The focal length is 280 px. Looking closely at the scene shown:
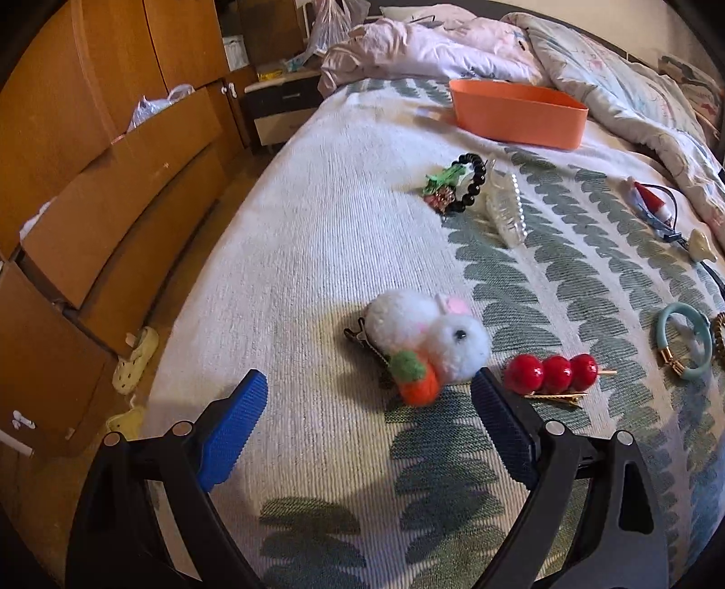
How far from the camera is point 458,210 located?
0.660 feet

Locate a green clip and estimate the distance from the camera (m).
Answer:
[454, 184], 0.216 m

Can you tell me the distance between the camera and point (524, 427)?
66 mm

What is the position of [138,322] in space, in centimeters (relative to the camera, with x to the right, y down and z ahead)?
(-65.4, 8.0, 61.7)

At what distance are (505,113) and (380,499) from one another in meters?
0.389

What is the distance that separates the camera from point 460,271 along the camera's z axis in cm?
16.7

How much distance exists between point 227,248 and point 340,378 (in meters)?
0.165

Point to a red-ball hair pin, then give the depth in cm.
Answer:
[548,372], 10.9 cm

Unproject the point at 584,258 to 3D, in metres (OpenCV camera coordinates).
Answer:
(0.167, -0.028, 0.163)

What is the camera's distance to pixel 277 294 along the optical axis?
0.168m

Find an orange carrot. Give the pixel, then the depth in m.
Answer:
(420, 388), 0.099 m

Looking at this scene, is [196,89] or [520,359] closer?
[520,359]

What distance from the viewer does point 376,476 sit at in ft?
0.325

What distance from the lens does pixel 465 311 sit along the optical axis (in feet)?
0.408

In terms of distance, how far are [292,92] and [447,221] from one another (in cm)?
132.6

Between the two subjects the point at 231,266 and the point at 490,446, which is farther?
the point at 231,266

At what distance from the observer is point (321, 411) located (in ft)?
0.390

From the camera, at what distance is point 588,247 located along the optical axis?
0.561 ft

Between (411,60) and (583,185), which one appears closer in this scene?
(583,185)

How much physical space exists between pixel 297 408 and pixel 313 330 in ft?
0.142
